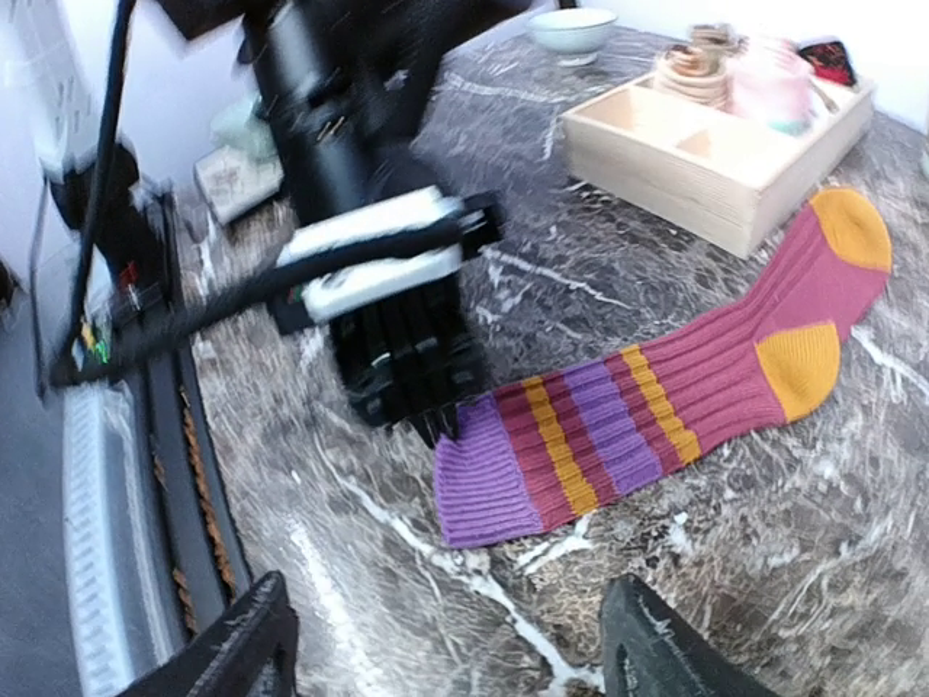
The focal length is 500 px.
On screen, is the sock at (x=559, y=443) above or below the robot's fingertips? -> In the camera image, the sock at (x=559, y=443) is above the robot's fingertips.
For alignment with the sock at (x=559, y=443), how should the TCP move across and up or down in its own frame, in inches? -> Move the gripper 1.9 inches right and 1.7 inches down.
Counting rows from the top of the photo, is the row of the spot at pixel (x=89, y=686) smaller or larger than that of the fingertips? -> The row number is larger for the spot at pixel (x=89, y=686).
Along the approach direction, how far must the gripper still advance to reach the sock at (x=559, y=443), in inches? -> 4.5 inches forward.
